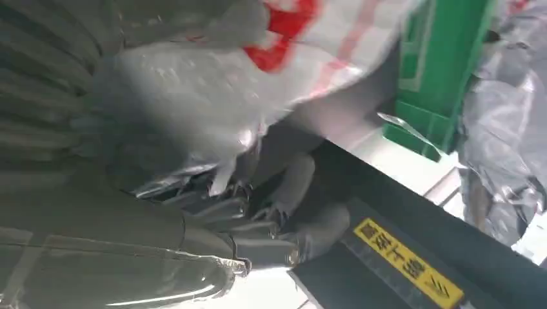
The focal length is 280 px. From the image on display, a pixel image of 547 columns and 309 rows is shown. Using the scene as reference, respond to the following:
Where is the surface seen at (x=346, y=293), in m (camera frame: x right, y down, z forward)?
(0.059, 0.112, 0.226)

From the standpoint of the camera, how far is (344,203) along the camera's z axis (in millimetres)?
288

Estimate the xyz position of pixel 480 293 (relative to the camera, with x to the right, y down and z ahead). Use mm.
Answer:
(151, 101, 202)

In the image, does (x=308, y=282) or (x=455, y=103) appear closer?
(x=308, y=282)

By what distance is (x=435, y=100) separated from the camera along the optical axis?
1.196 ft

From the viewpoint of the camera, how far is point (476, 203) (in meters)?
0.341

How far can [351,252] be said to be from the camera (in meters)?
0.249

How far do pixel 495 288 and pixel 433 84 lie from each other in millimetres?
247

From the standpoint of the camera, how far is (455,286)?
0.209 metres

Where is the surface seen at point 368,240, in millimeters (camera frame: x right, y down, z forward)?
(86, 76, 253)

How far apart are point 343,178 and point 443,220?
0.338 ft

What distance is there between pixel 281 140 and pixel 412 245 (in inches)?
6.66

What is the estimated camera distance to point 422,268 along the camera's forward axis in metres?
0.224

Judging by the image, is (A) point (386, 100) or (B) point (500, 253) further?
(A) point (386, 100)

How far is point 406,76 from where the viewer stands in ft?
1.259

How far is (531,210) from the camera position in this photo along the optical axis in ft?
1.160

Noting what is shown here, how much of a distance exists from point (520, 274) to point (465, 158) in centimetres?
17.8

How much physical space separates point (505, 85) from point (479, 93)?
0.091ft

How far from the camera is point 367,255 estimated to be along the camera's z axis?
0.797ft

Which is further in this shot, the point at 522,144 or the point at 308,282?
the point at 522,144

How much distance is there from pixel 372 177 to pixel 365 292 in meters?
0.122
